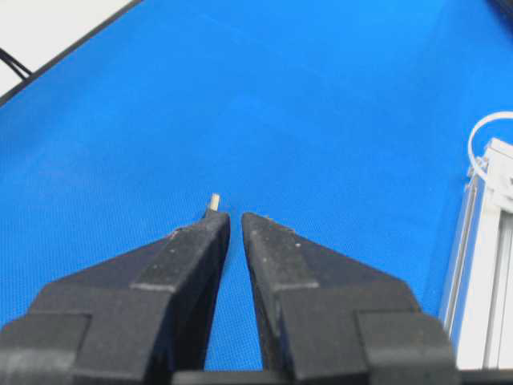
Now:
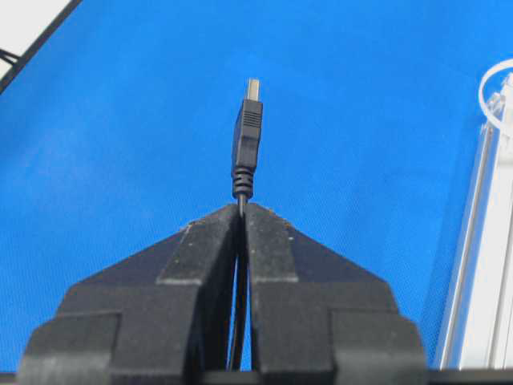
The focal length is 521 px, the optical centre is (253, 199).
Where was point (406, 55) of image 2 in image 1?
[397, 117]
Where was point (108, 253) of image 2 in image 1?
[98, 256]
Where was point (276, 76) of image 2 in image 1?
[276, 119]
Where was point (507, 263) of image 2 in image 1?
[494, 303]
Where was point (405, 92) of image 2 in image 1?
[396, 147]
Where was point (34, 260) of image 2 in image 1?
[21, 254]
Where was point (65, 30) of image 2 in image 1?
[80, 55]
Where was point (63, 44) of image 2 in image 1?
[77, 66]
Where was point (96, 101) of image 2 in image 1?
[103, 118]
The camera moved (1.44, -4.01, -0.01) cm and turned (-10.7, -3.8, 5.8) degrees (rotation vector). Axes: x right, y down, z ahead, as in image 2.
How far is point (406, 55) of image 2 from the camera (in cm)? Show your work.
Match in image 1: (397, 117)
Lens distortion: small
Without the rotation = (397, 117) rotated by (10.7, 3.8, -5.8) degrees = (429, -7)
Parallax in y = -7 - 55 = -62 px
Pixels from centre = -7 - 199 = -206 px
Depth = (focal length * move down - pixels from centre * move ahead) / parallax = (521 * (-4.01) - (-206) * (-0.01)) / (-62) = (-2089.21 - 2.06) / (-62) = -2091.27 / (-62) = 33.7 cm
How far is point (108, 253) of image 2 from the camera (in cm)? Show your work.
Match in image 1: (98, 256)
Lens distortion: small
Without the rotation = (98, 256) rotated by (10.7, 3.8, -5.8) degrees = (137, 172)
Parallax in y = 172 - 253 = -81 px
Pixels from centre = 172 - 199 = -27 px
Depth = (focal length * move down - pixels from centre * move ahead) / parallax = (521 * (-4.01) - (-27) * (-0.01)) / (-81) = (-2089.21 - 0.27) / (-81) = -2089.48 / (-81) = 25.8 cm
